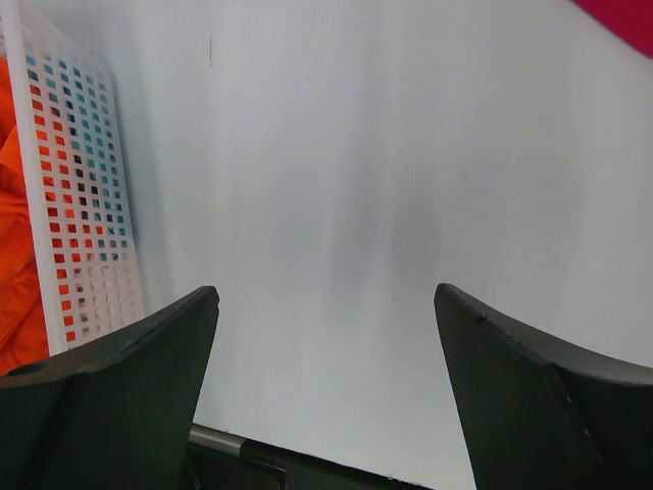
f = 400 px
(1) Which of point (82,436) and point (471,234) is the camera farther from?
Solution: When point (82,436) and point (471,234) are compared by camera distance, the farther is point (471,234).
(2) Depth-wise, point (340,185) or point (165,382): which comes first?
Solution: Of point (340,185) and point (165,382), the one in front from the camera's view is point (165,382).
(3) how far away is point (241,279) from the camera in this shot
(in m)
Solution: From the viewpoint of this photo, point (241,279) is 0.319 m away.
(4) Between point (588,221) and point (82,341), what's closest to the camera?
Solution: Looking at point (588,221) and point (82,341), what sits nearer the lens is point (588,221).
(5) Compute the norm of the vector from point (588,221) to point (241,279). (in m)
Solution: Measured point to point, point (588,221) and point (241,279) are 0.242 m apart.
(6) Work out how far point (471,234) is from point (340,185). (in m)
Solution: The distance of point (471,234) from point (340,185) is about 0.096 m.
